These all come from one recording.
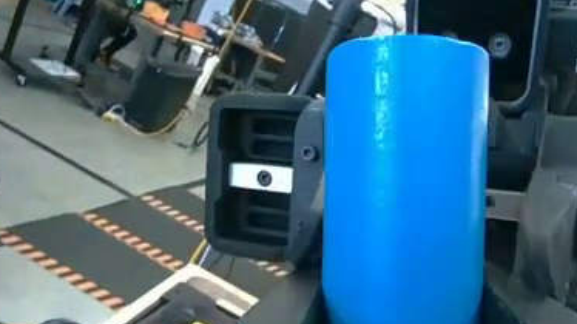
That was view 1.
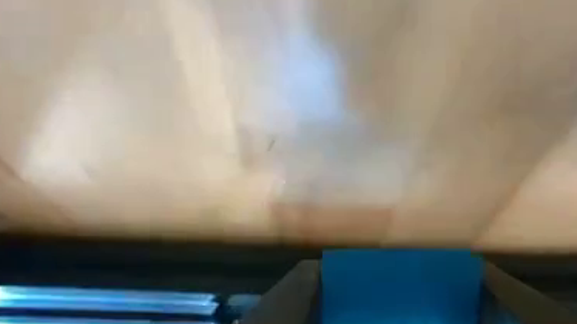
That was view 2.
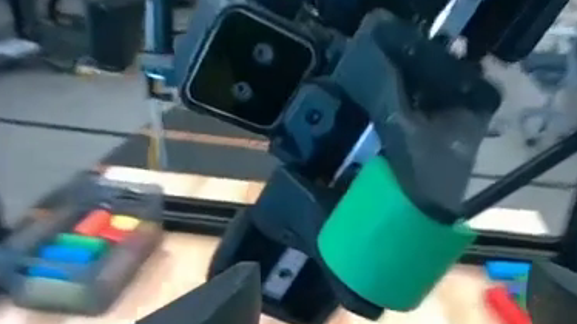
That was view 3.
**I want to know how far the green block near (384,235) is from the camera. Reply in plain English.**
The range from the camera to the green block near (384,235) is 13.0 cm.

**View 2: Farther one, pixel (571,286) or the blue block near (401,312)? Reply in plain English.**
Between pixel (571,286) and the blue block near (401,312), the object deeper in the scene is pixel (571,286).

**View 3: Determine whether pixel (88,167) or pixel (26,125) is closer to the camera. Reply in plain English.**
Of pixel (88,167) and pixel (26,125), the lower depth value goes to pixel (88,167).

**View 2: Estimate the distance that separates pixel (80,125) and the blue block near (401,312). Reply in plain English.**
Straight-line distance, pixel (80,125) to the blue block near (401,312): 8.6 cm.

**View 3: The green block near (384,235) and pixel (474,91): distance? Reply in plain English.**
Between the green block near (384,235) and pixel (474,91), the distance is 7.8 cm.

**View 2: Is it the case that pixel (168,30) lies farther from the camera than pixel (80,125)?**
no

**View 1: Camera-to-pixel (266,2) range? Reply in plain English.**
Pixel (266,2) sits 519.3 cm from the camera.

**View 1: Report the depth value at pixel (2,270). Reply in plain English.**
Pixel (2,270) has a depth from the camera of 201.5 cm.

